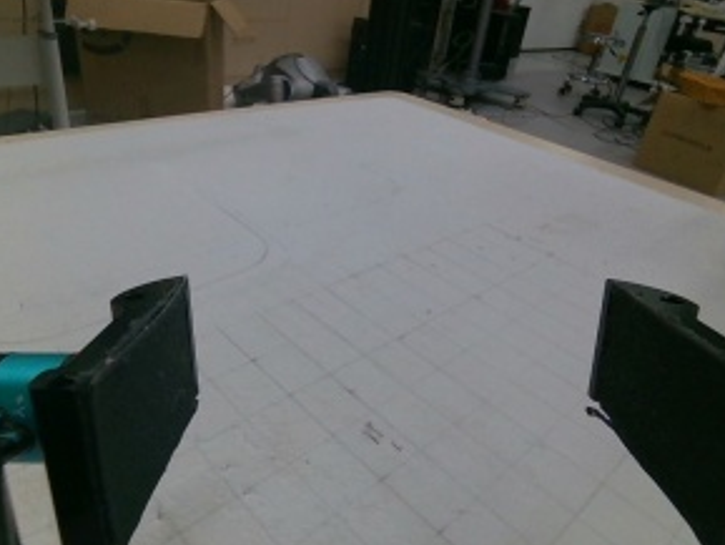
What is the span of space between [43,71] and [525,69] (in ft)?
11.857

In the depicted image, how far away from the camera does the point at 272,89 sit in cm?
238.3

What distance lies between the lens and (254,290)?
0.839 feet

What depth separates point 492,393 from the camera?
21.7cm

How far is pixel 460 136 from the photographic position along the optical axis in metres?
0.521

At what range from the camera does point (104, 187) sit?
32.9 cm

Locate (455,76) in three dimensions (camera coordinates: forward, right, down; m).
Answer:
(3.347, 0.560, -1.186)

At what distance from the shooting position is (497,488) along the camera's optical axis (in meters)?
0.178

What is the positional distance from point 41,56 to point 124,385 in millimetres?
2027

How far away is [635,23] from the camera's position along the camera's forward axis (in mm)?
3673

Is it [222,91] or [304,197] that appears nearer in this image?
[304,197]

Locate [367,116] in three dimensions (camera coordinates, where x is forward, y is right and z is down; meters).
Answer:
(0.542, 0.004, -0.153)

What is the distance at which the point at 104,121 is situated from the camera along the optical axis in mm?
2242

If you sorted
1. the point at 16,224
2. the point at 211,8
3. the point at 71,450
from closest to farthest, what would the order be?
1. the point at 71,450
2. the point at 16,224
3. the point at 211,8

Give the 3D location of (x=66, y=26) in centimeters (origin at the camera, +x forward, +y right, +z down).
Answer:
(206.4, -114.3, -94.9)

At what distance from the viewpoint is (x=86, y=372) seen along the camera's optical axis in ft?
0.211

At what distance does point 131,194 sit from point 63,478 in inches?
11.45

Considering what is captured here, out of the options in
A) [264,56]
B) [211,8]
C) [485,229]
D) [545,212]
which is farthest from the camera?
[264,56]

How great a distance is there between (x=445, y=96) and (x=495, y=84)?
1.559 feet

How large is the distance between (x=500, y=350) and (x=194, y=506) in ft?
0.473

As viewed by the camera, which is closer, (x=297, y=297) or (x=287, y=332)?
(x=287, y=332)

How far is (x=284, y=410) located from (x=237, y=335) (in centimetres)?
4.7

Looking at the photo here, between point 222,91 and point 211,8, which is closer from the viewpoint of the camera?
point 211,8
